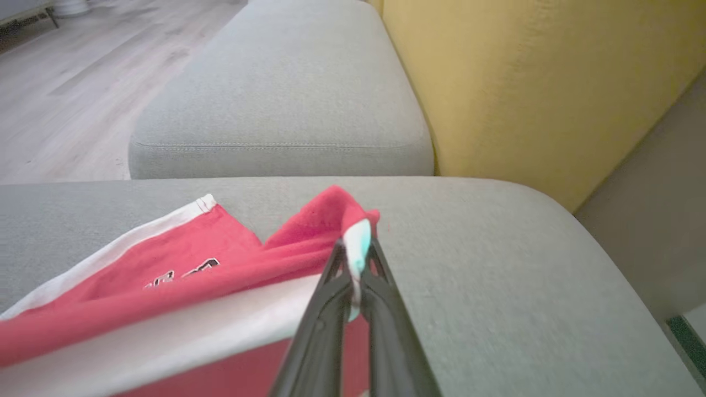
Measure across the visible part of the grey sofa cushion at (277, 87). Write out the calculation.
Real size ≈ 50.5 cm
Edges: (164, 89), (410, 86)
Size in pixels = √((410 - 164)² + (89 - 86)²) = 246 px
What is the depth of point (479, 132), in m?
0.434
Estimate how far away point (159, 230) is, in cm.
26.2
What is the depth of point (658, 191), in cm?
41.7
